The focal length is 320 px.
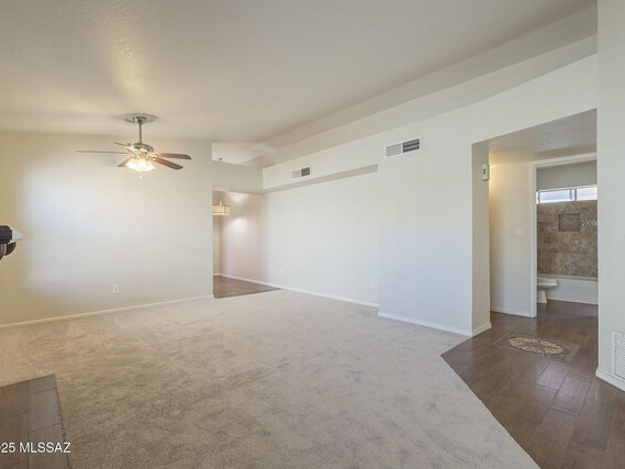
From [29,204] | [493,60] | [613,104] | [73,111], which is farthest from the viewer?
[29,204]

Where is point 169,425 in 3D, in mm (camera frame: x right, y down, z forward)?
(-910, 1227, 2083)

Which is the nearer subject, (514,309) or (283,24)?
(283,24)

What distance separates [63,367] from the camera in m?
3.10

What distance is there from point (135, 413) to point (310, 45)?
314 cm

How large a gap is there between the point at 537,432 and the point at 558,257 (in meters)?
5.00

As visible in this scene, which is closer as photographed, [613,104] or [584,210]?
[613,104]

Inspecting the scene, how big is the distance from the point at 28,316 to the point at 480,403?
18.9 feet

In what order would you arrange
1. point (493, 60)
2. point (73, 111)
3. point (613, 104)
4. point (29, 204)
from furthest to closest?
1. point (29, 204)
2. point (73, 111)
3. point (493, 60)
4. point (613, 104)

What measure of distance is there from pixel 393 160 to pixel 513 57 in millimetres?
1817

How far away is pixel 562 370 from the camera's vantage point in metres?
2.70

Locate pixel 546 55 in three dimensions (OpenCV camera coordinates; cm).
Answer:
(219, -167, 286)

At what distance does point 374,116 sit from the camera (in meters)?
4.41

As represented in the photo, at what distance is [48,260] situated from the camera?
189 inches

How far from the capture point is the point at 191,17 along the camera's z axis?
2335mm

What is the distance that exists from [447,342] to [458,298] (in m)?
0.58

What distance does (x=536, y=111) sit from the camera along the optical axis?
300 cm

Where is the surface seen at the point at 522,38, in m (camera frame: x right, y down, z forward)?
(1.81, -1.68, 2.65)

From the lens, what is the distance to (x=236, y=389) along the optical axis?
2543 millimetres

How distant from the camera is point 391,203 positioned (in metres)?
4.51

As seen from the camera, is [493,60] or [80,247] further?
[80,247]

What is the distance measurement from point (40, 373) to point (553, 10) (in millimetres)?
5225

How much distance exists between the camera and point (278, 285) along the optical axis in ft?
23.9
